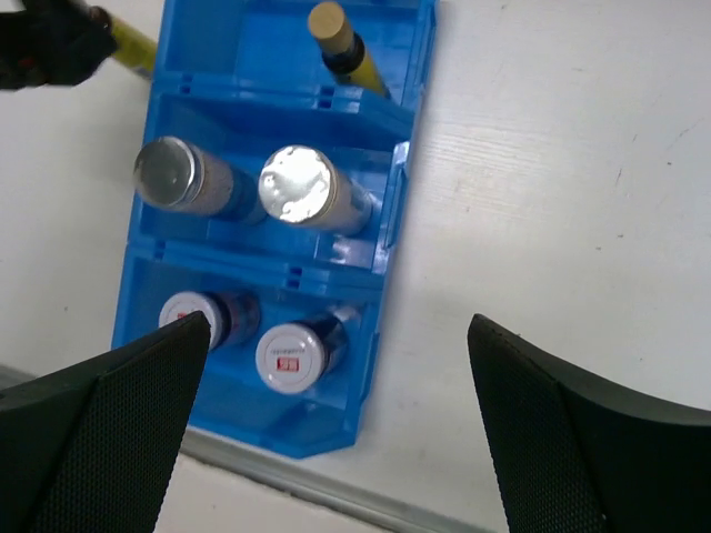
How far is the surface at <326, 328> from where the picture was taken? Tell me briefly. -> 16.7 in from the camera.
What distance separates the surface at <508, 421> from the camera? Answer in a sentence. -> That's 4.3 in.
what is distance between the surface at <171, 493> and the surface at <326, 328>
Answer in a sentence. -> That's roughly 11.9 in.
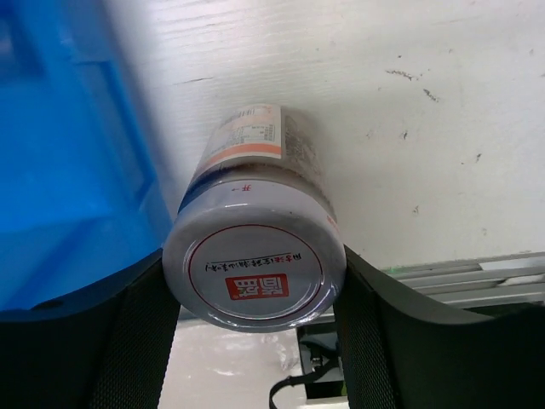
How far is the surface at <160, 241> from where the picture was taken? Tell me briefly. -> 7.2 in from the camera.
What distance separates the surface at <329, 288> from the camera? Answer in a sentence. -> That's 4.5 in.
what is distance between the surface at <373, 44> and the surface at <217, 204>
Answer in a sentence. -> That's roughly 5.5 in.
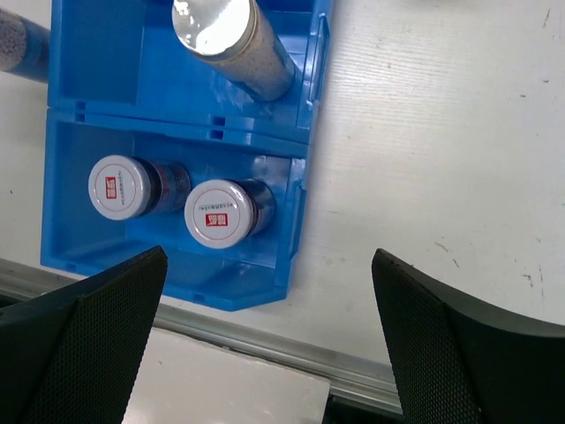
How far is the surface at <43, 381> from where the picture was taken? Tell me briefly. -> 3.0 in from the camera.
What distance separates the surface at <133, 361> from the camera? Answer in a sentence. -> That's 4.7 in.
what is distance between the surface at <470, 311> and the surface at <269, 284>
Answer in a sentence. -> That's roughly 10.8 in.
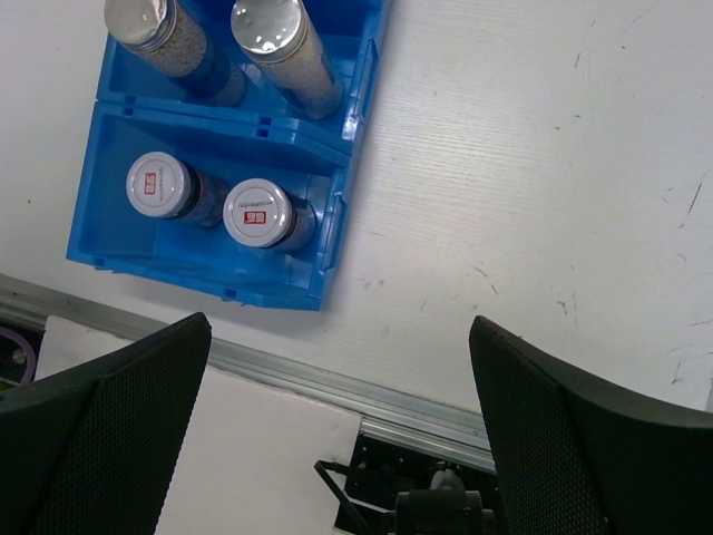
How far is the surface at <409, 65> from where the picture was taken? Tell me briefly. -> 18.1 in from the camera.
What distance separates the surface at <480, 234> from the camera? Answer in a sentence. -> That's 17.6 in.
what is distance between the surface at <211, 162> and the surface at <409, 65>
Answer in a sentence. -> That's roughly 9.7 in.
